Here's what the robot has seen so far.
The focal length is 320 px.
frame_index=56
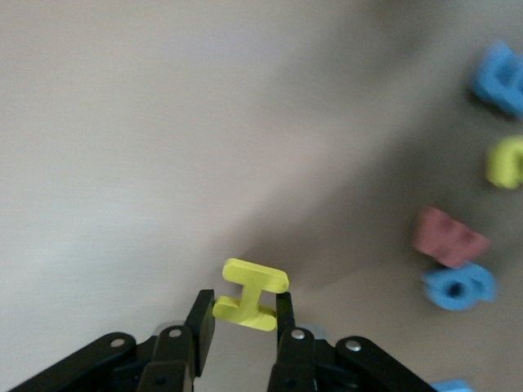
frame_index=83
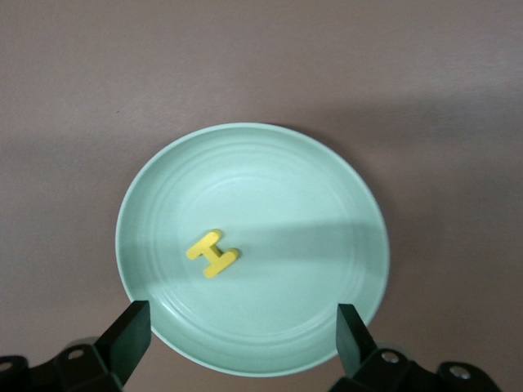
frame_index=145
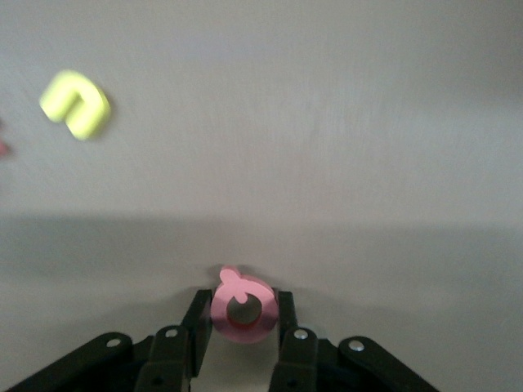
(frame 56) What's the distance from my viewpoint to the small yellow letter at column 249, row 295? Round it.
0.16 meters

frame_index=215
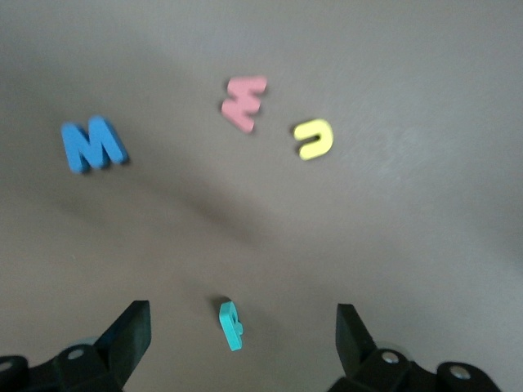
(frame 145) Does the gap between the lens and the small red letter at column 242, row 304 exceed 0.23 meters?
no

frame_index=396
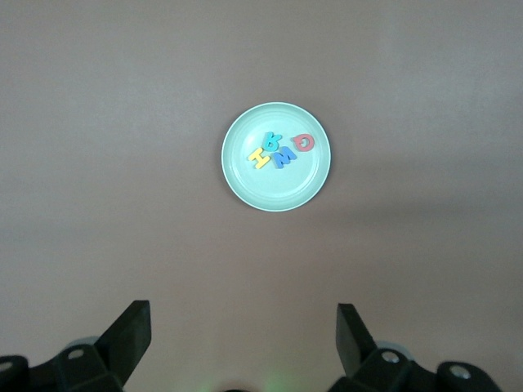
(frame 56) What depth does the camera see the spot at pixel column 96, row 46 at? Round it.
0.16 meters

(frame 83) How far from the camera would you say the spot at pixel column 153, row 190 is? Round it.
0.24 meters

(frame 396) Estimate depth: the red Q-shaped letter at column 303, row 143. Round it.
0.59 meters

